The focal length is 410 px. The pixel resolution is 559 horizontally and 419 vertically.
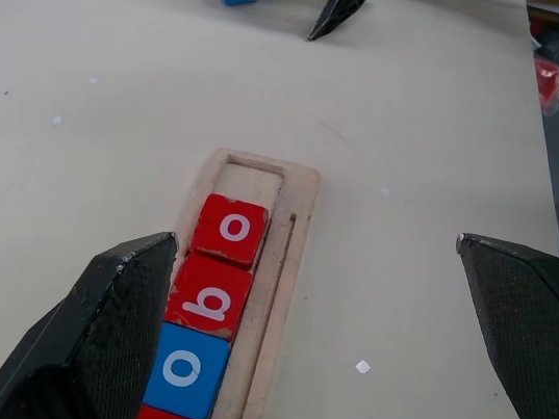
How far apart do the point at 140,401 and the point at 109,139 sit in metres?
0.176

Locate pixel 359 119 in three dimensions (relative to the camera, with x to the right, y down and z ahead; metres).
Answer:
(0.048, -0.055, 0.248)

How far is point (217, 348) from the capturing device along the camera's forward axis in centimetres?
15.8

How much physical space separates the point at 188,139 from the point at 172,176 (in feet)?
0.085

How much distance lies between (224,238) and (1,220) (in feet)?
0.351

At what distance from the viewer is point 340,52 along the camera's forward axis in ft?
0.925

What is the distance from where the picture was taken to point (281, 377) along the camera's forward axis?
0.538 feet

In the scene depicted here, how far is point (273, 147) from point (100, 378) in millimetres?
180

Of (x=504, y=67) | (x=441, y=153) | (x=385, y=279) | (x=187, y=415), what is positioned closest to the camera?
(x=187, y=415)

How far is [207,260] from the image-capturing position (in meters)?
0.177

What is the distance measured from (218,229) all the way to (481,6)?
303 mm

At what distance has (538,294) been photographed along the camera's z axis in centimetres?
7.0

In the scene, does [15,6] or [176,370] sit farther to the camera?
[15,6]

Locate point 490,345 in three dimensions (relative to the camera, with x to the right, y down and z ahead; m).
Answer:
(0.045, 0.029, 0.085)

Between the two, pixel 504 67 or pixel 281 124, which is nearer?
pixel 281 124

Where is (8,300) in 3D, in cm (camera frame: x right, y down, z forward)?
(-11.5, 3.9, 17.2)

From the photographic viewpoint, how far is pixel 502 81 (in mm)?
285

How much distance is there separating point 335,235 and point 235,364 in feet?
0.258

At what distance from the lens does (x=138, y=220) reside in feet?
0.650

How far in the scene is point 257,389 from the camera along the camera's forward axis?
0.157m

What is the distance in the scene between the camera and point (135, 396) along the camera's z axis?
0.075 m

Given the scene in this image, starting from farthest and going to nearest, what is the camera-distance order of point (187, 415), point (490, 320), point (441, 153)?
point (441, 153) > point (187, 415) > point (490, 320)

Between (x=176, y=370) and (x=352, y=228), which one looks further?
(x=352, y=228)
